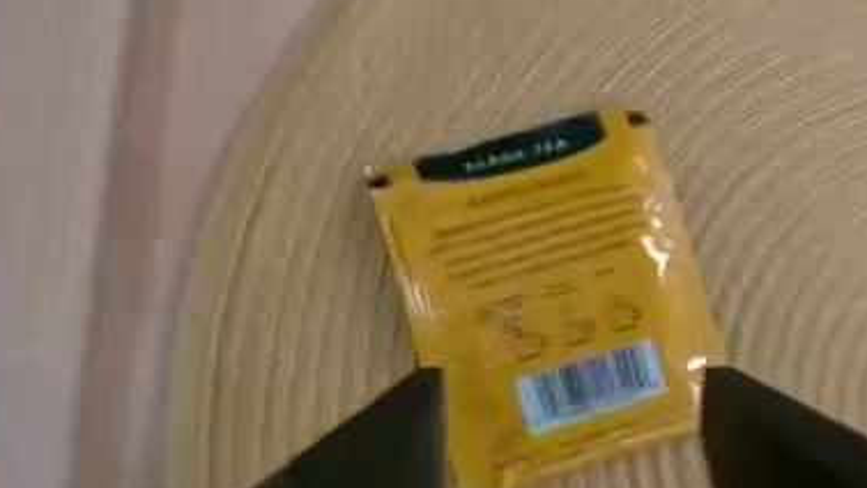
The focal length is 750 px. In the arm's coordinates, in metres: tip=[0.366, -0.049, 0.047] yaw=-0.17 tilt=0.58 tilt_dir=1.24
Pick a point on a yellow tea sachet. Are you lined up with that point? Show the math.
Yellow tea sachet: at (541, 298)
Where the gripper would land: (542, 419)
Gap right in the picture ≈ 0.001 m
Gap up in the picture ≈ 0.026 m
Picture right, in the arm's axes = (cos(yaw), sin(yaw)) = (cos(-0.17), sin(-0.17)) = (0.986, -0.169)
Picture up, in the arm's axes = (-sin(yaw), cos(yaw)) = (0.169, 0.986)
Move = gap right × picture right + gap up × picture up = 0.001 × (0.986, -0.169) + 0.026 × (0.169, 0.986) = (0.005, 0.025) m
Goal = tip + move = (0.366, -0.049) + (0.005, 0.025) = (0.371, -0.024) m
Distance to move = √(0.005² + 0.025²) = 0.025 m
Lined up (within 0.02 m)? 0.025 ≥ 0.02, so no
